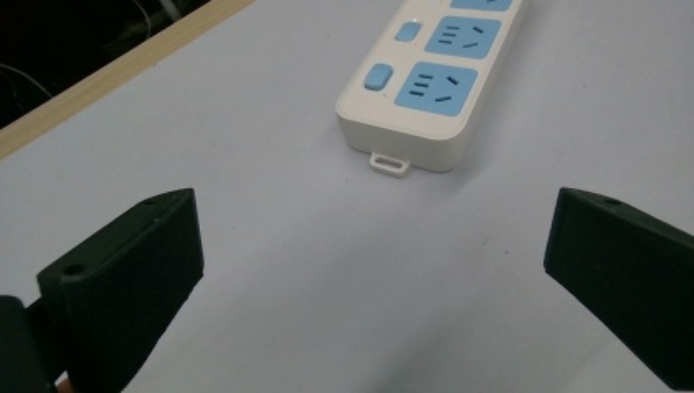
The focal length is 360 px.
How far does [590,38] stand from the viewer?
0.218m

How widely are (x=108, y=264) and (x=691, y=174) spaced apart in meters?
0.225

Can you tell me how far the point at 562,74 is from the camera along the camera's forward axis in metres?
0.209

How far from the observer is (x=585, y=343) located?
0.450 feet

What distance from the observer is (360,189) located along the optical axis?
19.8 cm

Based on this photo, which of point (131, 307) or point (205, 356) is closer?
point (131, 307)

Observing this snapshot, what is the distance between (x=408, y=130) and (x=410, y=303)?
0.271 ft

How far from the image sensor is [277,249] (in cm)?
19.0

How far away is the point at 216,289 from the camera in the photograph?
18.6 cm

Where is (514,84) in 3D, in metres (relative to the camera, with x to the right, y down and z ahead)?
(0.102, -0.067, 0.213)

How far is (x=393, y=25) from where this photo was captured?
0.223 meters

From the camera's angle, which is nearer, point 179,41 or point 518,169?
point 518,169

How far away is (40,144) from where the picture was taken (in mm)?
293

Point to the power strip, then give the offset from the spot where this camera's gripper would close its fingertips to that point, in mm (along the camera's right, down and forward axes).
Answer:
(421, 87), offset (30, -64, 75)

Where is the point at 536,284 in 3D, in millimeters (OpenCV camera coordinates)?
(82, 38, 152)

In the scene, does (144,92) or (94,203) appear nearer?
(94,203)

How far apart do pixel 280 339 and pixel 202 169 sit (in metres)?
0.128

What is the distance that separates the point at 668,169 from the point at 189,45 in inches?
14.21
